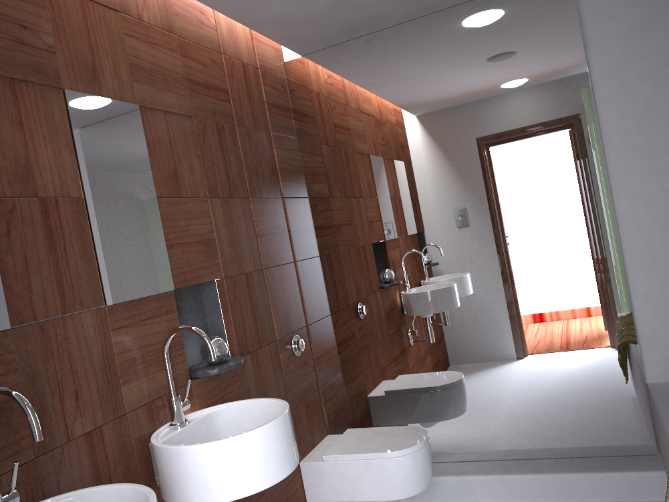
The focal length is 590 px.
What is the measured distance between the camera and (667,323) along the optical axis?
259cm

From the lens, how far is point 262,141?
2781 millimetres

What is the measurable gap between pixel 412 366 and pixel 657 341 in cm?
112

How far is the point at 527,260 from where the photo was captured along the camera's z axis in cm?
277

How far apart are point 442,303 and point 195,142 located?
1.42 metres

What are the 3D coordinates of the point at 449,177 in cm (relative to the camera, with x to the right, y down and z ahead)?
(56, -36, 287)

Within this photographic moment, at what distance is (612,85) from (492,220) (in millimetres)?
781

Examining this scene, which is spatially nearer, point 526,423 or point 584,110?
point 584,110

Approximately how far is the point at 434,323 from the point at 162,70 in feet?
5.63

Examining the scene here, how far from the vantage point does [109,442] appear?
1644mm

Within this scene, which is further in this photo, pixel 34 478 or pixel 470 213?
pixel 470 213

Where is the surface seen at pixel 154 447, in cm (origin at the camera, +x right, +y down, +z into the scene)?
(-50, 55, 167)

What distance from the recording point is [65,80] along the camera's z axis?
5.64ft

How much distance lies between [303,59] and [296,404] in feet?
5.71

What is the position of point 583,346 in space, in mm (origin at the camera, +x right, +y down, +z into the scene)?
(1140, 437, 2708)

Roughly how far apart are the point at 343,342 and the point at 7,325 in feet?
6.39

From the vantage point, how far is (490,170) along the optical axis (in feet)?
9.17

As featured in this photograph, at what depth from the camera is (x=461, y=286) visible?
9.49 ft

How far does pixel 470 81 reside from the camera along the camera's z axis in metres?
2.79

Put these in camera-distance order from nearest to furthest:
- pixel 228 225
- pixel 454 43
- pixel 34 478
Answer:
pixel 34 478 < pixel 228 225 < pixel 454 43

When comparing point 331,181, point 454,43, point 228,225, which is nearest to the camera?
point 228,225

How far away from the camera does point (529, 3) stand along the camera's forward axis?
2.67 metres

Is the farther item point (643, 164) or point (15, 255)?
point (643, 164)
